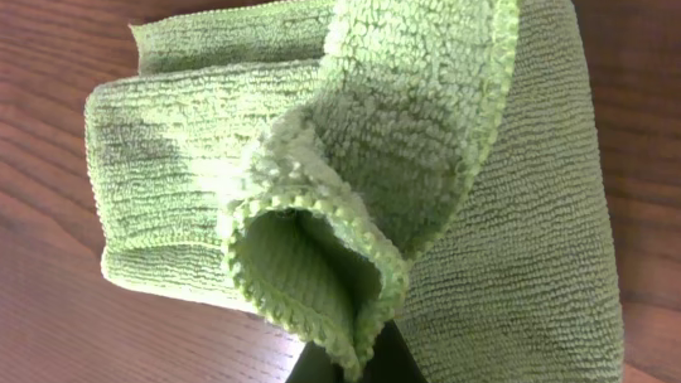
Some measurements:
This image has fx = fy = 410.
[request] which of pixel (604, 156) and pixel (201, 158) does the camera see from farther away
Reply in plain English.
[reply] I'd go with pixel (201, 158).
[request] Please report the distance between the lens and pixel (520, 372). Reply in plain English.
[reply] Looks like 11.4 cm.
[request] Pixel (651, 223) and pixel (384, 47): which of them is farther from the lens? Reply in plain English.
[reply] I'd go with pixel (651, 223).
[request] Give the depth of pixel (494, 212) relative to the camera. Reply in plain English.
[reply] 11.7 cm.
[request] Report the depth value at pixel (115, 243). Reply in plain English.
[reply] Close to 17.3 cm.
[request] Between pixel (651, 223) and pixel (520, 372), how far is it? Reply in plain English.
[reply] Straight line: 6.2 cm.
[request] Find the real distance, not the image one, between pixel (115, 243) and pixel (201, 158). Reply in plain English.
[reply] approx 5.7 cm
